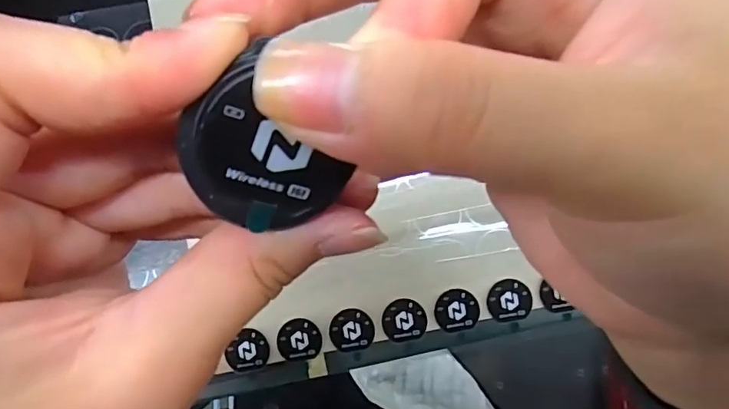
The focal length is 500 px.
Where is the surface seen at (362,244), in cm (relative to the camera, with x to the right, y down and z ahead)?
(0.0, 0.8, 9.5)

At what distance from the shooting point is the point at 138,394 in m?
0.079

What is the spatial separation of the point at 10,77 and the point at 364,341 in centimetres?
23.5

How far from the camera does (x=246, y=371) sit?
0.271 m

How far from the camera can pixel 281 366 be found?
10.73 inches

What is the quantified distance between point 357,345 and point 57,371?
0.693 ft

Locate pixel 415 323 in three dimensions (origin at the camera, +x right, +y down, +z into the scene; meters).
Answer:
(0.028, 0.065, 0.274)

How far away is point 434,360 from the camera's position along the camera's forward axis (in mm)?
400

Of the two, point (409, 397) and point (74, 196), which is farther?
point (409, 397)

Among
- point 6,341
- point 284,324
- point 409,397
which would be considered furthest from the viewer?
point 409,397

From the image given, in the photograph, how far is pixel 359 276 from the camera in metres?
0.274

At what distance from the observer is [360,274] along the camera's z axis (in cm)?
27.4

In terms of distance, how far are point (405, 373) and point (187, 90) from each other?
1.165ft

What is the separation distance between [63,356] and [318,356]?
0.683 ft

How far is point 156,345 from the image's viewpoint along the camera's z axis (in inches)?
3.17

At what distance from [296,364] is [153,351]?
7.97 inches

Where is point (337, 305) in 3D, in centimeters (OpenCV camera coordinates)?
(-1.5, 5.5, 27.3)

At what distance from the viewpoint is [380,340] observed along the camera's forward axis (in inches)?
10.77

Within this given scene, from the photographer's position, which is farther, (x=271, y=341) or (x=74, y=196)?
(x=271, y=341)

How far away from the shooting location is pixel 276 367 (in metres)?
0.273

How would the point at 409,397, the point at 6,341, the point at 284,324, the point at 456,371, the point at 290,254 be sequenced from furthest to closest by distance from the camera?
the point at 456,371
the point at 409,397
the point at 284,324
the point at 290,254
the point at 6,341

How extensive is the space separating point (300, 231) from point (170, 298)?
24 millimetres

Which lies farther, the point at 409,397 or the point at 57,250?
the point at 409,397
